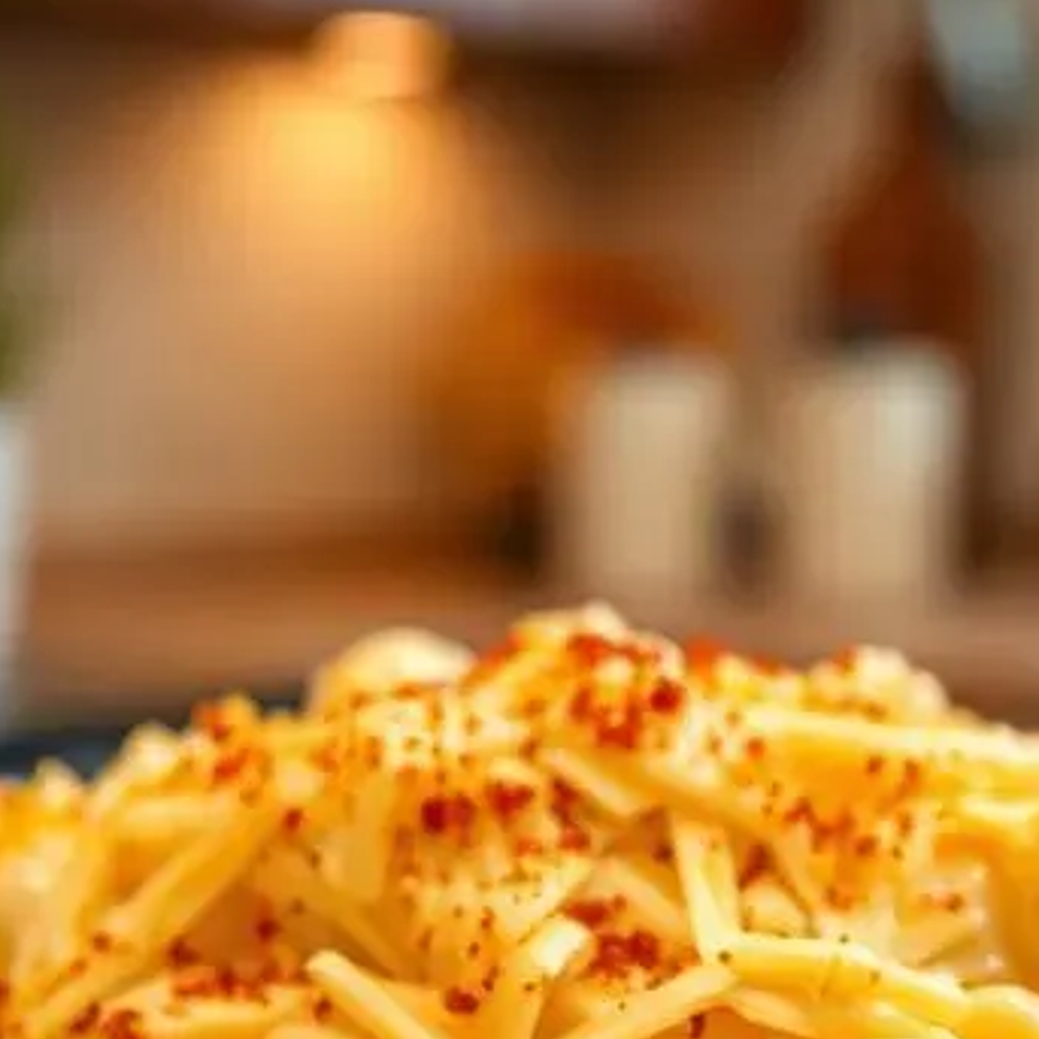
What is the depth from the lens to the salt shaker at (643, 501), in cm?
280.9
